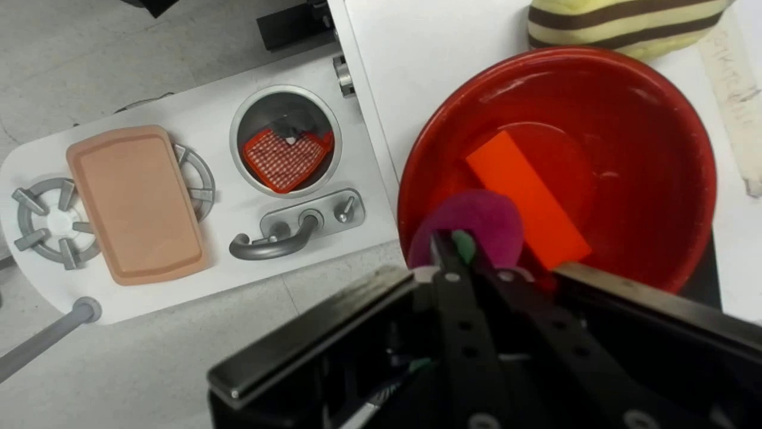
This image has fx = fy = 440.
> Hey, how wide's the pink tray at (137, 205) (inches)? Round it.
6 inches
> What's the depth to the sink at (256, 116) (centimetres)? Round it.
64 centimetres
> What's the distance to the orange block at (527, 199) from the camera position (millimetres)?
246 millimetres
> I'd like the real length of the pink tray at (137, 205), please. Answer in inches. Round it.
9 inches
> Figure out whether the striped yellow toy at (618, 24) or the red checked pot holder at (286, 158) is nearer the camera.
the striped yellow toy
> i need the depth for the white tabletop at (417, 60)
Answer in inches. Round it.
10 inches
